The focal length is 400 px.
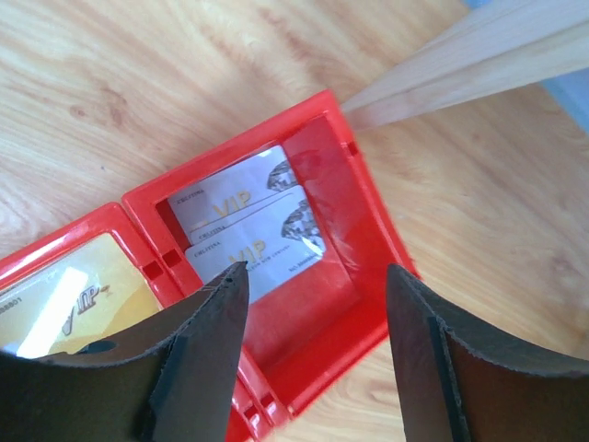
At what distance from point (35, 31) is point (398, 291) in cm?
24.3

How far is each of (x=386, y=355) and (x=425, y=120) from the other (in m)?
0.206

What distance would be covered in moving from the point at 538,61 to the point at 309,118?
0.358 feet

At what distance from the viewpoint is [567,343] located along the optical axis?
1.426 feet

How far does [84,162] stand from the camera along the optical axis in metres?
0.241

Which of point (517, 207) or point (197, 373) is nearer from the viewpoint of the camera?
point (197, 373)

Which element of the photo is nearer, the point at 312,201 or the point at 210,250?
the point at 210,250

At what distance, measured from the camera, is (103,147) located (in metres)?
0.244

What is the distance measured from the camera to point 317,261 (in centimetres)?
29.7

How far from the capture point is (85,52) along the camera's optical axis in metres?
0.240

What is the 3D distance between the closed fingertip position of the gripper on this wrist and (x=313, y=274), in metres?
0.154

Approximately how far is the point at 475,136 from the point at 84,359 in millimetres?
377

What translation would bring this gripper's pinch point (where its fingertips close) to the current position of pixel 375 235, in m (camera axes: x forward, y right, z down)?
(0.094, 0.041, -0.010)

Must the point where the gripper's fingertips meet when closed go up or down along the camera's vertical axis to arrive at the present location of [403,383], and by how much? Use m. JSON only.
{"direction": "down", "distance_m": 0.029}

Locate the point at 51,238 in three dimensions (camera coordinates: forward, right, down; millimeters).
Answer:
(166, -98, 7)

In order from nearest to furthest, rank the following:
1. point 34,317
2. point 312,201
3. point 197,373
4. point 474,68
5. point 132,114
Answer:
point 197,373 → point 474,68 → point 34,317 → point 132,114 → point 312,201

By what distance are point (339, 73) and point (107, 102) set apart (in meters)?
0.165

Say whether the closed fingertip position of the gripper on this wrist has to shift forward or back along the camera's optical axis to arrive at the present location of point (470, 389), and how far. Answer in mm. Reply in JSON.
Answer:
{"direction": "back", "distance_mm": 84}

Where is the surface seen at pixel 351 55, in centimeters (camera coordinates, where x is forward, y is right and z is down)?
(31.1, 4.5, -13.0)

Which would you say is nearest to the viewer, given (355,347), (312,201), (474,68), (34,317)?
(474,68)

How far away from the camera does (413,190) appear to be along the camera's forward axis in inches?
13.34

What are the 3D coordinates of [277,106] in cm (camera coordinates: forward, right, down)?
(28.8, -1.2, -8.2)

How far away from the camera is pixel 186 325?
0.289ft

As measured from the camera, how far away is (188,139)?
0.264m

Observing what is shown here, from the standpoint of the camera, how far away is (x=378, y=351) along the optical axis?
12.96 inches

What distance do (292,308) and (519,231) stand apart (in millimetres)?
259
